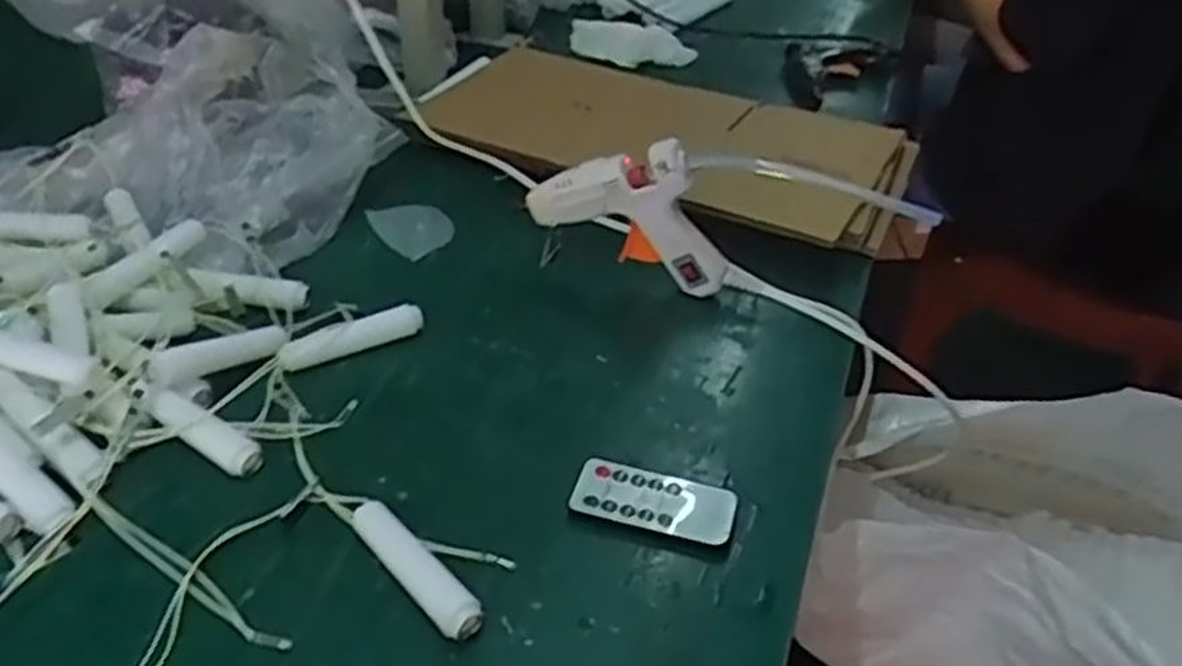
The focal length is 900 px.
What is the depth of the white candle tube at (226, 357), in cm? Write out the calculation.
Edges: (148, 376), (288, 333)
Actual size parallel to the image plane ≈ 8.6 cm
Apparent size = √((288 - 148)² + (376 - 333)²) = 146 px
Depth = focal length · actual size / apparent size = 900 · 8.6 / 146 = 53.0 cm
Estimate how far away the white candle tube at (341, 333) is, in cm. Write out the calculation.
Edges: (278, 359), (423, 315)
Actual size parallel to the image plane ≈ 9.5 cm
Apparent size = √((423 - 278)² + (359 - 315)²) = 152 px
Depth = focal length · actual size / apparent size = 900 · 9.5 / 152 = 56.2 cm
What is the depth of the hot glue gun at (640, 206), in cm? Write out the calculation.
Edges: (654, 143), (713, 294)
Actual size parallel to the image plane ≈ 10.9 cm
Apparent size = √((713 - 654)² + (294 - 143)²) = 162 px
Depth = focal length · actual size / apparent size = 900 · 10.9 / 162 = 60.6 cm
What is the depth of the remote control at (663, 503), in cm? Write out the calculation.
Edges: (575, 482), (734, 521)
Actual size parallel to the image plane ≈ 8.6 cm
Apparent size = √((734 - 575)² + (521 - 482)²) = 164 px
Depth = focal length · actual size / apparent size = 900 · 8.6 / 164 = 47.2 cm
